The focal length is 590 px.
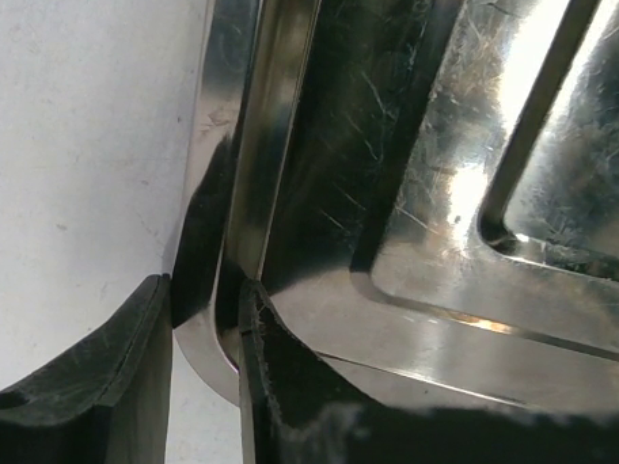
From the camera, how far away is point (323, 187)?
0.138 m

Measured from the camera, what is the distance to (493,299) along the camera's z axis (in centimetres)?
15.1

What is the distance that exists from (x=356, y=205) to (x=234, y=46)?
0.046 meters

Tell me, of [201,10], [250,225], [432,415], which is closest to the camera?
[432,415]

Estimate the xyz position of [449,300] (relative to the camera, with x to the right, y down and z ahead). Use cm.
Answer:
(3.4, 1.7, 15.2)

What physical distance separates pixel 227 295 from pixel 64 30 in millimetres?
72

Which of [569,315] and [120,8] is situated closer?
[120,8]

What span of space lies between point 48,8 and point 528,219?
0.115 m

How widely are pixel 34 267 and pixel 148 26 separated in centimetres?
7.8

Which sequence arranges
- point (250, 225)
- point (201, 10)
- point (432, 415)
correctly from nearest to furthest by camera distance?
point (432, 415), point (201, 10), point (250, 225)

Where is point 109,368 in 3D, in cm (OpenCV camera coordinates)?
(-3.0, 2.0, 8.4)

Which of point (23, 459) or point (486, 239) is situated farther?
point (486, 239)

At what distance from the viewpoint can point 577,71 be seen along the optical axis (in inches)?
4.74

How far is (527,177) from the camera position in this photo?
13.3cm

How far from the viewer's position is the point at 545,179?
13.3 centimetres

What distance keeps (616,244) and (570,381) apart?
1.68 inches

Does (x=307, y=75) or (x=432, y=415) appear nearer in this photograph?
(x=432, y=415)

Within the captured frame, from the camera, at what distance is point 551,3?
0.375 ft

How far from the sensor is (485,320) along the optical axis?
155mm

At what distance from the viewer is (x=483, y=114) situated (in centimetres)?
12.6

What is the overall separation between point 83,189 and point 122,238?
0.016m

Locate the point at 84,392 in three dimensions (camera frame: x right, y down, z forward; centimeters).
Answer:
(-2.9, 2.1, 7.4)

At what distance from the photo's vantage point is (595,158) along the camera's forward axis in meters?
0.129
